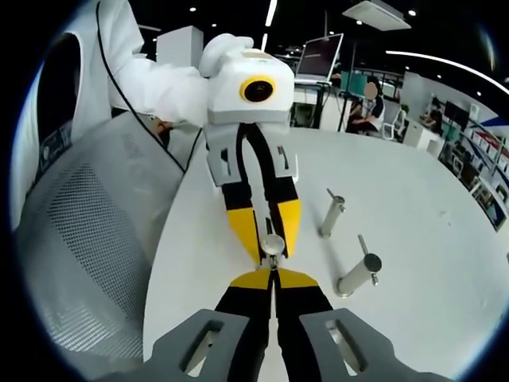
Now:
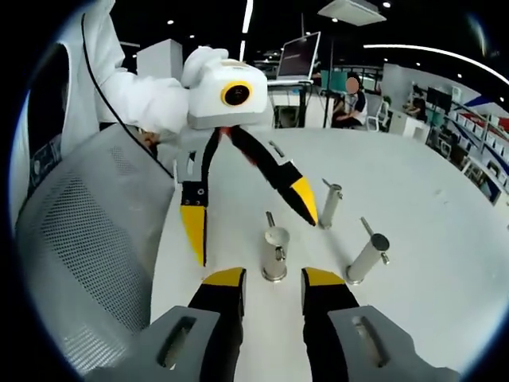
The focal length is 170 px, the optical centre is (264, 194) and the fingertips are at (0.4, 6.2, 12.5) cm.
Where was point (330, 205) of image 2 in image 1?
[331, 216]
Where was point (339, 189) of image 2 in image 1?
[342, 201]
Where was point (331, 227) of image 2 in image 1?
[330, 237]
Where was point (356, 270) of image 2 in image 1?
[347, 284]
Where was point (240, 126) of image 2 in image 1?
[257, 124]
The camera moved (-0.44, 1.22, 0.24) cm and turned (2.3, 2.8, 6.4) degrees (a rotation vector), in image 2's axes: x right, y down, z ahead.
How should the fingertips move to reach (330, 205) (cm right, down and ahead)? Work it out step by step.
Match in image 1: (331, 216)
Lens distortion: too large to triangulate
Depth ≈ 18.7 cm
Right of the camera ≈ 7.6 cm
Down from the camera ≈ 1.3 cm
From the fingertips = (right, down, depth) - fingertips = (7.6, 1.3, 18.7) - (0.4, 6.2, 12.5) = (7.2, -4.9, 6.2) cm
Would closing now pinch that exact spot? no
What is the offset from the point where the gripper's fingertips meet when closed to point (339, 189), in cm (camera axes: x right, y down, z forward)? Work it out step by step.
Match in image 1: (342, 201)
Lens distortion: too large to triangulate
Depth ≈ 17.3 cm
Right of the camera ≈ 8.1 cm
Down from the camera ≈ -0.6 cm
From the fingertips = (right, down, depth) - fingertips = (8.1, -0.6, 17.3) - (0.4, 6.2, 12.5) = (7.7, -6.8, 4.8) cm
Would closing now pinch that exact spot? no
